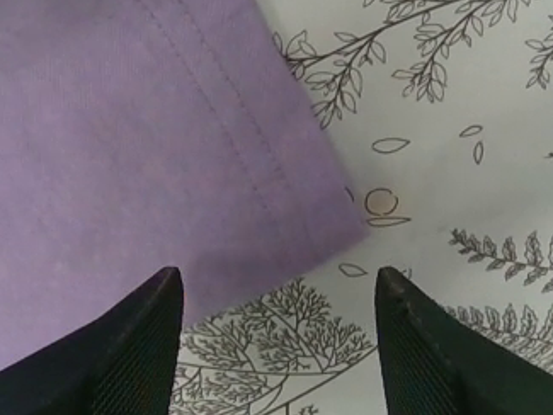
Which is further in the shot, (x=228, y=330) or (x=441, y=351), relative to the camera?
(x=228, y=330)

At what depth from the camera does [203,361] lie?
0.179 m

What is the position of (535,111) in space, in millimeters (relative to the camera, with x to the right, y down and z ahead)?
(56, -21, 144)

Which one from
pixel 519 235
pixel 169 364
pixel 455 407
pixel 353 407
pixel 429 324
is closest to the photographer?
pixel 455 407

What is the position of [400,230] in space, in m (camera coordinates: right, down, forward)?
(0.029, 0.005, 0.158)

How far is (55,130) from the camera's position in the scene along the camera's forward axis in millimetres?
154

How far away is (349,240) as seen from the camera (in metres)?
0.160

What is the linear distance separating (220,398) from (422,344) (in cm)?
9.8

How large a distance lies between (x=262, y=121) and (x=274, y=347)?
6.2 centimetres

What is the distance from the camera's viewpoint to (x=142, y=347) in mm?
107

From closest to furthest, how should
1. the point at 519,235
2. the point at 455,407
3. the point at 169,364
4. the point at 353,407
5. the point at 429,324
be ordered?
the point at 455,407 < the point at 429,324 < the point at 169,364 < the point at 519,235 < the point at 353,407

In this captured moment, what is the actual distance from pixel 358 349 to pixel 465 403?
0.320 ft

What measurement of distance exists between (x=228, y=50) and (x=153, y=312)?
5.9 centimetres

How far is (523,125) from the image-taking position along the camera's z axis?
14.5 cm

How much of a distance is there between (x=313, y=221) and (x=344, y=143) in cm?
2.1

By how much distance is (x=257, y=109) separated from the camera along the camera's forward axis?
0.483 feet

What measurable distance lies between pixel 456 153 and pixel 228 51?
0.181 ft

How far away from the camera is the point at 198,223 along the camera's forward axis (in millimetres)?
161

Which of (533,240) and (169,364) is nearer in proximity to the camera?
(169,364)

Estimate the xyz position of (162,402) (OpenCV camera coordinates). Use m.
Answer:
(-0.021, 0.036, 0.123)

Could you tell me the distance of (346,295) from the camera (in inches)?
6.57

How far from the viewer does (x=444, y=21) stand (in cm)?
13.7

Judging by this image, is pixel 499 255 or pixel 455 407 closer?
pixel 455 407
